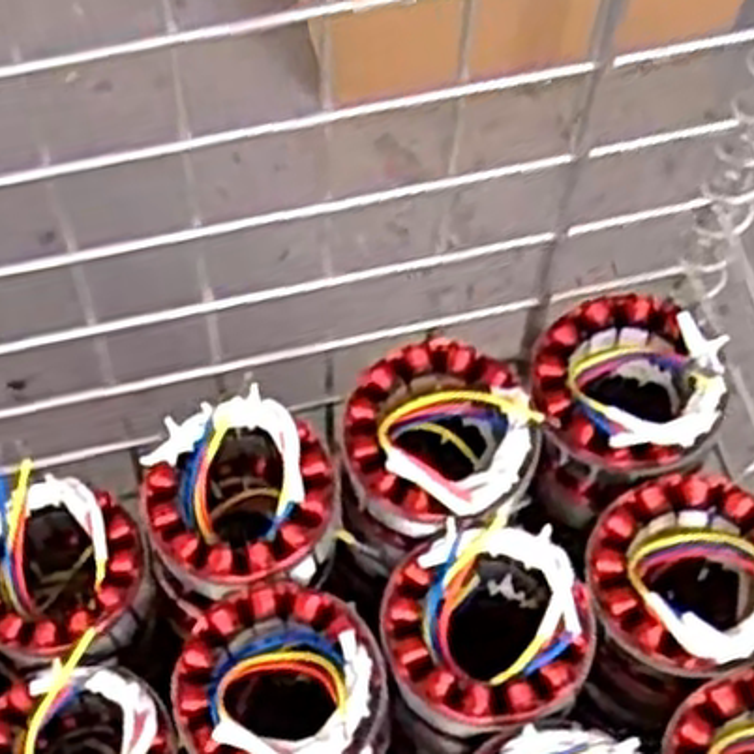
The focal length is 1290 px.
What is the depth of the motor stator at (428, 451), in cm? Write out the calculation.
Edges: (431, 337), (431, 535)
Actual span ≈ 9.1 cm
Span in pixels = 535 - 337 = 198 px
Depth = focal length * actual span / span in pixels = 1290 * 9.1 / 198 = 59.3 cm
